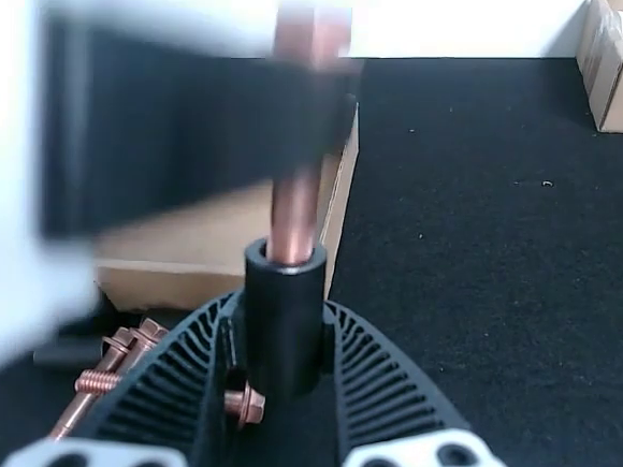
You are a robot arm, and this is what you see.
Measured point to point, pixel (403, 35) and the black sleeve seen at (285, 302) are 38 centimeters apart.
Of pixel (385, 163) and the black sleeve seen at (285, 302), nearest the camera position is the black sleeve seen at (285, 302).
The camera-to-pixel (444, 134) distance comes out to 35 centimeters.
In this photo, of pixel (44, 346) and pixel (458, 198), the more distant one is pixel (458, 198).
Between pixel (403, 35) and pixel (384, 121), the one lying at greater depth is pixel (403, 35).
